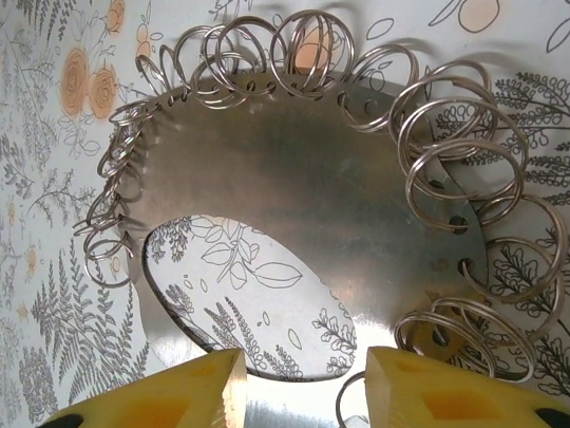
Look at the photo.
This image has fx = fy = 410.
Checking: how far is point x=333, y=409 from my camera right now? Roughly 119 mm.
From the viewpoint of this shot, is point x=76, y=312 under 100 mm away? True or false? False.
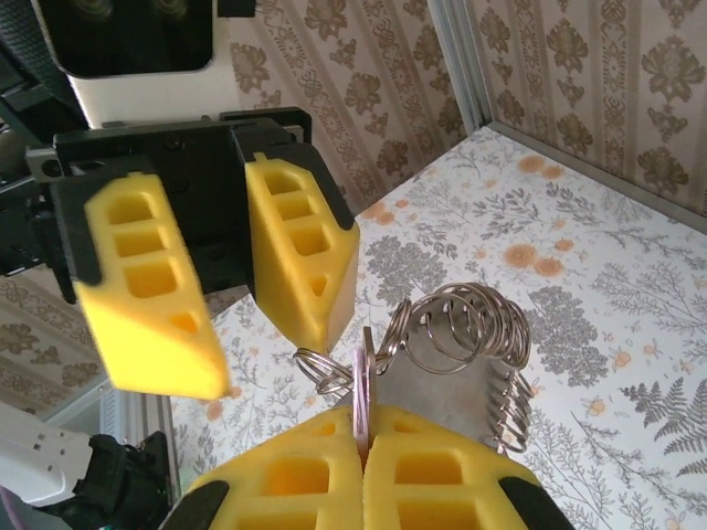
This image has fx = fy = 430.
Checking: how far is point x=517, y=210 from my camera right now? Roughly 623 mm.
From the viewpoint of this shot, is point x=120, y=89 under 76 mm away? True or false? False.
